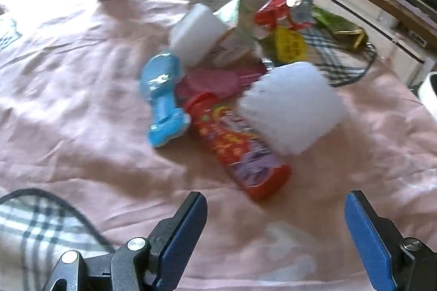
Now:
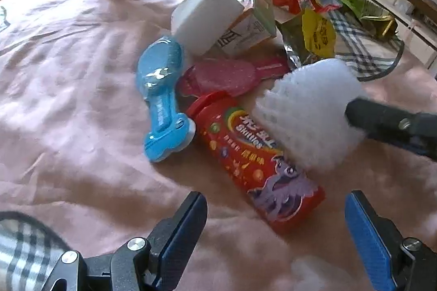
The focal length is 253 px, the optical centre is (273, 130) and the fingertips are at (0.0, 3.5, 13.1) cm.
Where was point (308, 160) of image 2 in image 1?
[278, 142]
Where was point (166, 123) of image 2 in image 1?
[166, 116]
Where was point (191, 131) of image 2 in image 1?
[186, 122]
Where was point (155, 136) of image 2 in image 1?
[157, 126]
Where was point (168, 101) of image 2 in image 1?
[168, 100]
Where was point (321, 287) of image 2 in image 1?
[291, 249]
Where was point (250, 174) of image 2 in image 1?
[231, 151]
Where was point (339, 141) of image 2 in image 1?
[307, 130]
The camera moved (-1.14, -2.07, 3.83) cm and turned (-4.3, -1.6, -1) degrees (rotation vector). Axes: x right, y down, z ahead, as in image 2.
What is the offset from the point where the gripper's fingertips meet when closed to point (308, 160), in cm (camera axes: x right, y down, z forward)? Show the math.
In image 1: (278, 142)
Lens distortion: small
With the camera's turn undone = (278, 142) rotated by (4.3, 1.6, 1) degrees = (285, 123)
Parallax in y = 123 − 160 = -37 px
Pixels from centre = 123 − 130 = -7 px
Depth = (focal length × move down − pixels from centre × move ahead) / parallax = (253 × (-2.07) − (-7) × 3.83) / (-37) = (-523.71 − (-26.81)) / (-37) = -496.9 / (-37) = 13.4 cm
Right of the camera = (x − centre x) × depth / focal length = (308 − 273) × 13.4 / 253 = 1.9 cm
Down from the camera = (y − centre y) × depth / focal length = (160 − 130) × 13.4 / 253 = 1.6 cm
From the fingertips = (right, down, depth) − fingertips = (1.9, 1.6, 13.4) − (0.0, 3.5, 13.1) = (1.9, -1.9, 0.3) cm
Is that point where the fingertips would close? maybe
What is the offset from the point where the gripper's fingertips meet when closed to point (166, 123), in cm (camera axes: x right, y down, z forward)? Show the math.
In image 1: (166, 116)
Lens distortion: small
With the camera's turn undone = (166, 116) rotated by (4.3, 1.6, 1) degrees = (174, 95)
Parallax in y = 95 − 123 = -28 px
Pixels from centre = 95 − 130 = -35 px
Depth = (focal length × move down − pixels from centre × move ahead) / parallax = (253 × (-2.07) − (-35) × 3.83) / (-28) = (-523.71 − (-134.05)) / (-28) = -389.66 / (-28) = 13.9 cm
Right of the camera ≈ -6.2 cm
Down from the camera ≈ -0.4 cm
From the fingertips = (right, down, depth) − fingertips = (-6.2, -0.4, 13.9) − (0.0, 3.5, 13.1) = (-6.2, -3.9, 0.8) cm
Is that point where the fingertips would close? no
